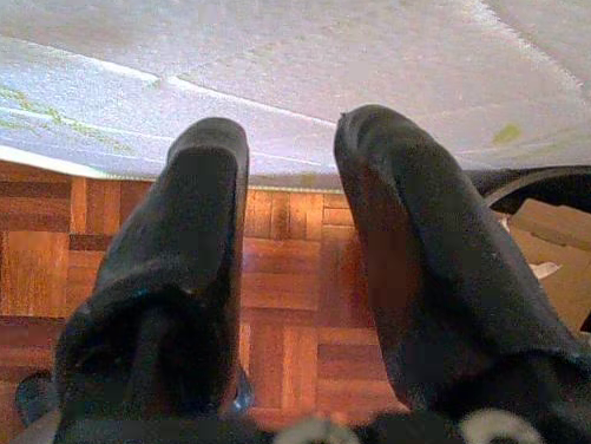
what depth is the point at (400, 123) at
0.104 m.
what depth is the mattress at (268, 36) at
0.144 m.
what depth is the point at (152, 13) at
0.132 m.
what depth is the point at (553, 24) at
0.132 m.
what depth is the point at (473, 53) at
0.155 m.
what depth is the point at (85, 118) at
0.278 m.
